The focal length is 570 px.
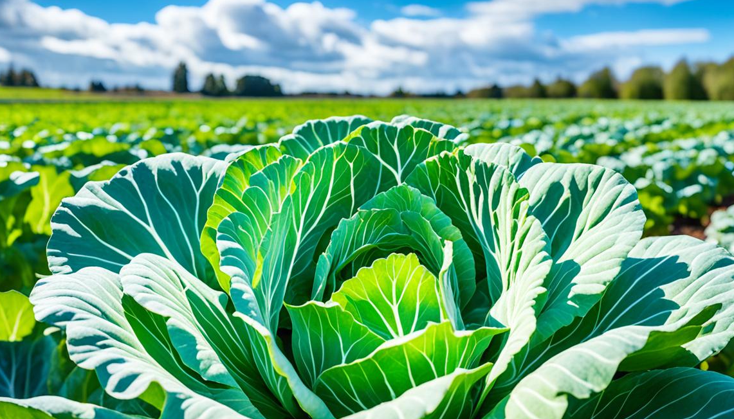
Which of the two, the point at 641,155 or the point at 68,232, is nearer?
the point at 68,232

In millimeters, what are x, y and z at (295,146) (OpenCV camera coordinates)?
(-186, -163, 1489)

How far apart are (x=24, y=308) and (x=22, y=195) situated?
1834 millimetres

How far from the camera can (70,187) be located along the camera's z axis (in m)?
3.17

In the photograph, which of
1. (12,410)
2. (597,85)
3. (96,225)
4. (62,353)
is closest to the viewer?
(12,410)

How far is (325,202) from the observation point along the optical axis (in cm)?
131

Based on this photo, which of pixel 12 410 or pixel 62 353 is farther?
pixel 62 353

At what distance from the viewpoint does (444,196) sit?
1357mm

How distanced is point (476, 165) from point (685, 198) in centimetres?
689

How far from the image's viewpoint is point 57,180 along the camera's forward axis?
10.5 ft

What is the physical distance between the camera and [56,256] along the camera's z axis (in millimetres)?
1223

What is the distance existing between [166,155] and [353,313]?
74 centimetres

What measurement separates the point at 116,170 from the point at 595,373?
2493mm

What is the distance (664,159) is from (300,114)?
11.1m

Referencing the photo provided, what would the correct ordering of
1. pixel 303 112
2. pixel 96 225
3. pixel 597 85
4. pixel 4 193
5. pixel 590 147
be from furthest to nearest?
pixel 597 85 > pixel 303 112 > pixel 590 147 > pixel 4 193 > pixel 96 225

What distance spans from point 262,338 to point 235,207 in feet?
0.95

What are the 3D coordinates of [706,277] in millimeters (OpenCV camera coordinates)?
(657, 131, 1093)

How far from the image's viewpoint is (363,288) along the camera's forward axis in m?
1.06

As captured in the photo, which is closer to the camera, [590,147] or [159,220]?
[159,220]

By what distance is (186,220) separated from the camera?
1.42 metres

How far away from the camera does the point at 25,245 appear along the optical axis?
3.18 metres

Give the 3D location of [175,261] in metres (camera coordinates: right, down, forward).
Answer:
(-0.43, 0.12, 1.29)

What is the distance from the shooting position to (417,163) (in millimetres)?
1400
